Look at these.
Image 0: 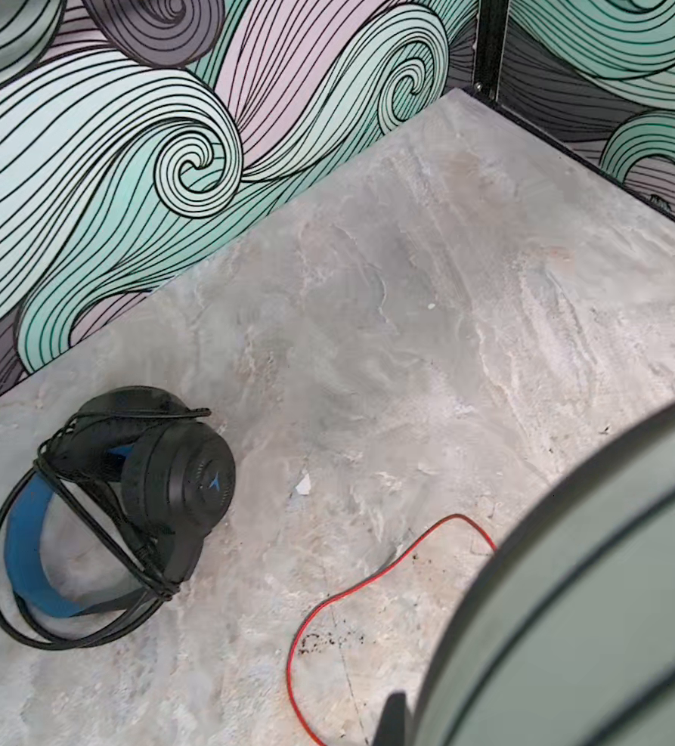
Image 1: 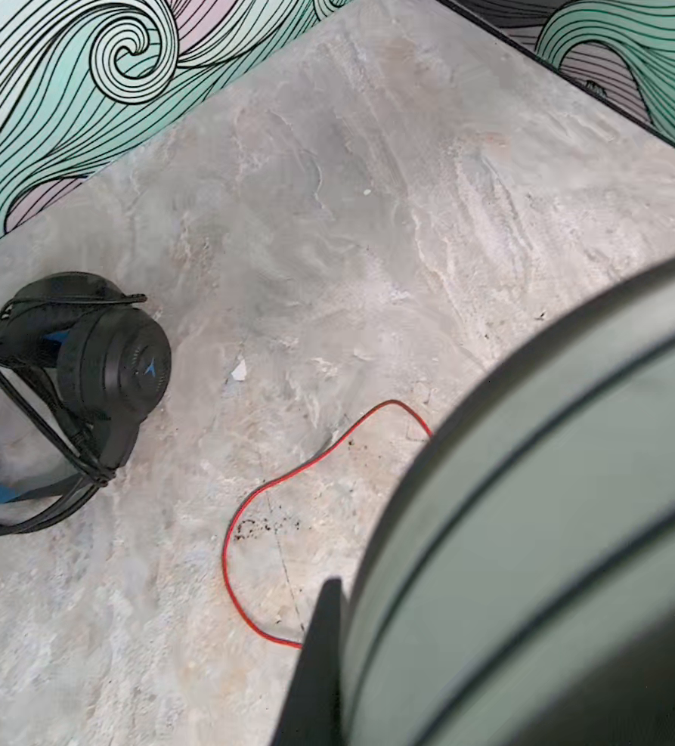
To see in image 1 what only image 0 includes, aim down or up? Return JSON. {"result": "up"}
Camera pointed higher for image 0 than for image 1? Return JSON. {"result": "yes"}
